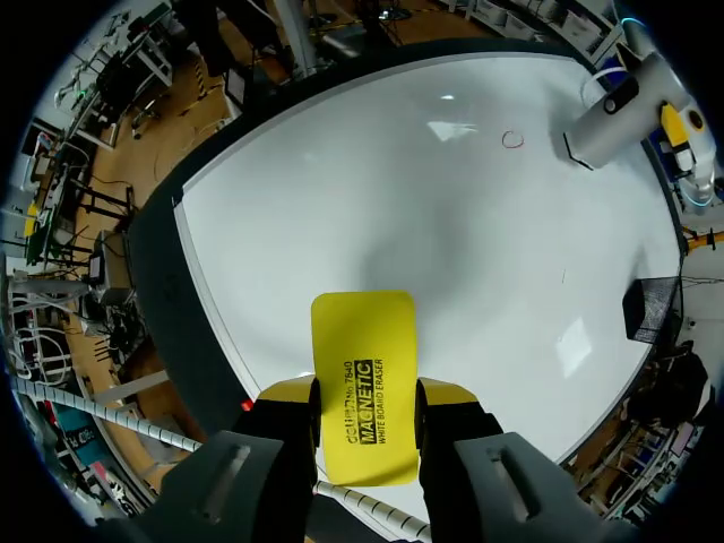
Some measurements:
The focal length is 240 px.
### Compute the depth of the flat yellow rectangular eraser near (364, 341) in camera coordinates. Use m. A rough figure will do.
0.10 m.

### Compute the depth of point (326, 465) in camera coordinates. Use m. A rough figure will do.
0.09 m.

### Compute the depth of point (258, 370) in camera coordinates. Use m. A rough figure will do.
0.20 m.

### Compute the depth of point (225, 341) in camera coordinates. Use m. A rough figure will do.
0.20 m.

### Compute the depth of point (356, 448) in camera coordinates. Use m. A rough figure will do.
0.09 m.

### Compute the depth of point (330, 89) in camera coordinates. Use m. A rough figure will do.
0.21 m.

